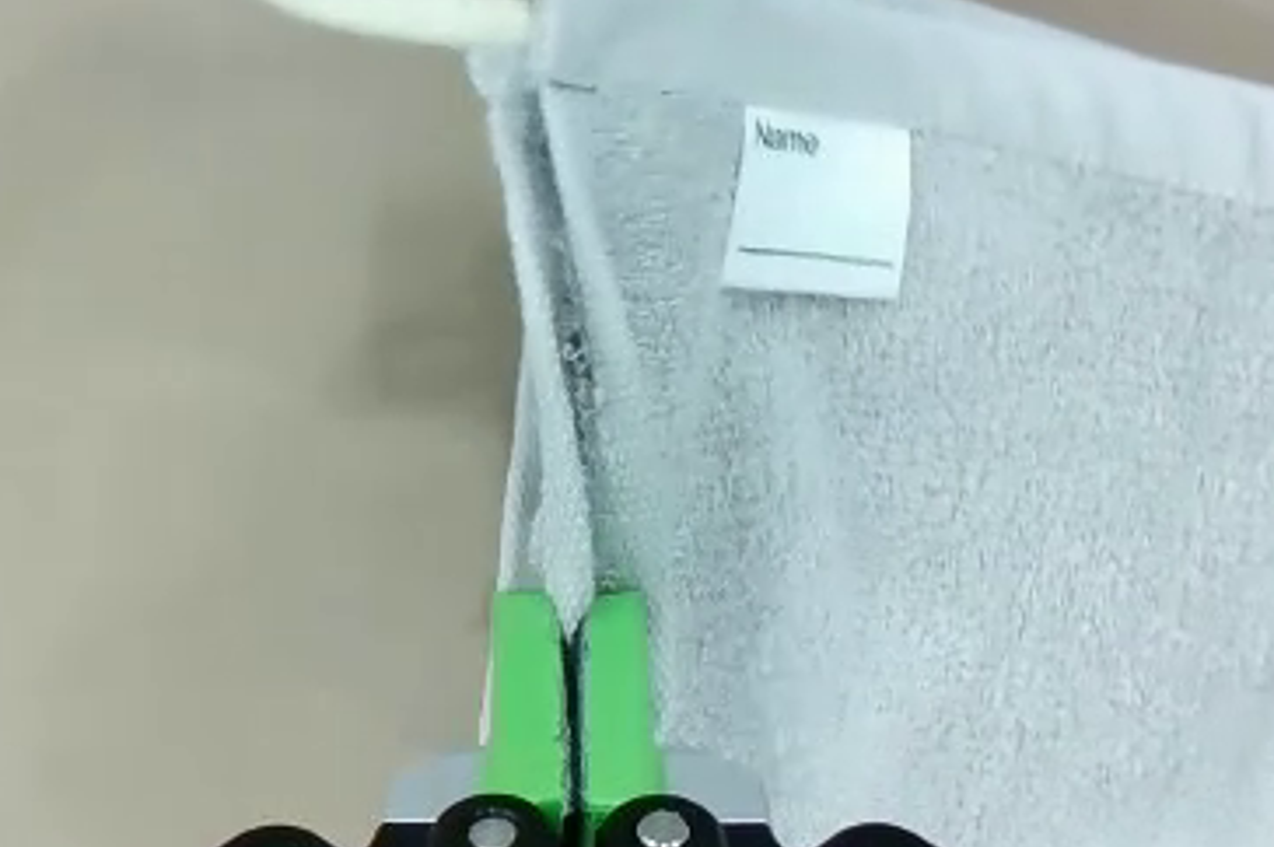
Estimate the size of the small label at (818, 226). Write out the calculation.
True size ≈ 2.4 cm
Endpoints: (810, 295), (831, 121)
Size in the image = √((831 - 810)² + (295 - 121)²) = 175 px
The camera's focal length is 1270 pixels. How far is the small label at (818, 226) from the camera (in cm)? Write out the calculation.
Distance from the camera = focal length × true size / size in the image = 1270 × 2.4 / 175 = 17.4 cm
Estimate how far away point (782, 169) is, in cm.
17.2
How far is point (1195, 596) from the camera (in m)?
0.18
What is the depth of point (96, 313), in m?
0.21
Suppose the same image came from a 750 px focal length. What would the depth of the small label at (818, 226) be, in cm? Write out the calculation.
Distance from the camera = focal length × true size / size in the image = 750 × 2.4 / 175 = 10.3 cm
